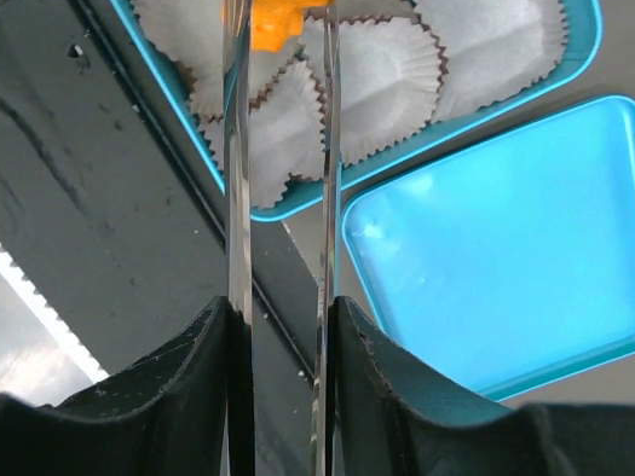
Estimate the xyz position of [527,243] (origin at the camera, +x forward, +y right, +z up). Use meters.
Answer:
(0.309, 0.135, -0.004)

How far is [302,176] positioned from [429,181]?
0.281ft

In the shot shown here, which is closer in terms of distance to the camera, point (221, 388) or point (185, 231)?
point (221, 388)

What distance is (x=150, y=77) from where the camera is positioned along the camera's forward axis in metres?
0.256

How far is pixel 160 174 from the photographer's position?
27.1cm

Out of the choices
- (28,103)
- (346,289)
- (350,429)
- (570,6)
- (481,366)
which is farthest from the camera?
(481,366)

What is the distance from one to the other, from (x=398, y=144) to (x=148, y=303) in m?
0.181

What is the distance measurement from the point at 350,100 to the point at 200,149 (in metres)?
0.093

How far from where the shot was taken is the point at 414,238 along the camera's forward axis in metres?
0.301

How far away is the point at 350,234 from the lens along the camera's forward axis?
294 millimetres

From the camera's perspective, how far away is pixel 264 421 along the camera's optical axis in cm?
34.1

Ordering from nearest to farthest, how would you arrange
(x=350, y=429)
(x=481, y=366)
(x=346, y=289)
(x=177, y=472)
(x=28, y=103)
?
(x=177, y=472) < (x=350, y=429) < (x=28, y=103) < (x=346, y=289) < (x=481, y=366)

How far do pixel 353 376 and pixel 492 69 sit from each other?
0.219 metres

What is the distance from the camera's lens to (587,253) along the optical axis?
0.316 m

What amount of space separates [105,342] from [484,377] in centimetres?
26.6

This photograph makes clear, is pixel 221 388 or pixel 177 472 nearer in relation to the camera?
pixel 177 472

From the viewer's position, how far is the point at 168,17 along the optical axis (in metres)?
0.220

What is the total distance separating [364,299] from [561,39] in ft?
0.594

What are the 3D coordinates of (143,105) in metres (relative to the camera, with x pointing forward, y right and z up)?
(0.261, -0.098, 0.074)

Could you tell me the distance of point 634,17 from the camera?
0.264 meters

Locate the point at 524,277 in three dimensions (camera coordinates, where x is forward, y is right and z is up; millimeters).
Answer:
(319, 137, -26)

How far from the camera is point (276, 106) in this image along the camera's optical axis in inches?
9.41

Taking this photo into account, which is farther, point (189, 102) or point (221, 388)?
point (189, 102)
